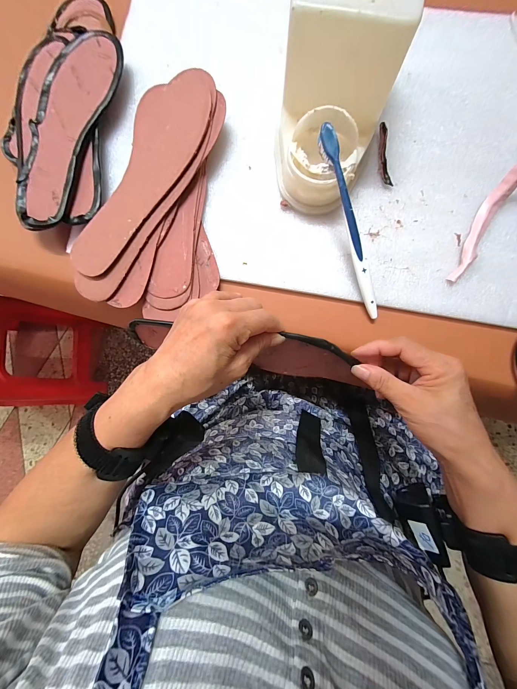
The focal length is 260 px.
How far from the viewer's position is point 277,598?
0.164 metres

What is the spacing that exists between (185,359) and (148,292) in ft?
0.418

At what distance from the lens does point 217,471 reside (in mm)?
280

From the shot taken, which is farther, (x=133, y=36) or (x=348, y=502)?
(x=133, y=36)

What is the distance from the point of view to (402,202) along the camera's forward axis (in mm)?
290

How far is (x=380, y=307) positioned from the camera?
283 mm

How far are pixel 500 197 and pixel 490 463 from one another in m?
0.266

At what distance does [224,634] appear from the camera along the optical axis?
0.460ft

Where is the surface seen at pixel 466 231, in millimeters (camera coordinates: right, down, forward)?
(225, -122, 283)

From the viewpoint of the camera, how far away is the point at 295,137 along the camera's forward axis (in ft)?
0.842

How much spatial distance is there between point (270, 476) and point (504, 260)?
1.081 feet

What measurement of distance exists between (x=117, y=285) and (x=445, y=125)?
1.332 ft

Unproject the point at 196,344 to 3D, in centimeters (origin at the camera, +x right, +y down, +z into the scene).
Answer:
(-4.4, 0.0, 18.7)

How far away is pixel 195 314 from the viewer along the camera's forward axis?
0.191 meters

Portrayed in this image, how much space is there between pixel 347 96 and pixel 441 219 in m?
0.157

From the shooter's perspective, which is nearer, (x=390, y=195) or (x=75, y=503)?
(x=75, y=503)

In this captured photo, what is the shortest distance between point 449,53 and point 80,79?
0.422 metres

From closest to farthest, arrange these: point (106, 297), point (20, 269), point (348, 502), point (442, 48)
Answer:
point (348, 502) → point (106, 297) → point (442, 48) → point (20, 269)

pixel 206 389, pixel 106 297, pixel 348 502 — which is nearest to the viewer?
pixel 206 389

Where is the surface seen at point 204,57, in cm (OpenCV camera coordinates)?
(-6.7, -35.8, 32.5)

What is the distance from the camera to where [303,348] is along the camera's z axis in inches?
9.98

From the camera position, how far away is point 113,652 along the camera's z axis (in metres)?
0.122

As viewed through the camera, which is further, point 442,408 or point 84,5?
point 84,5
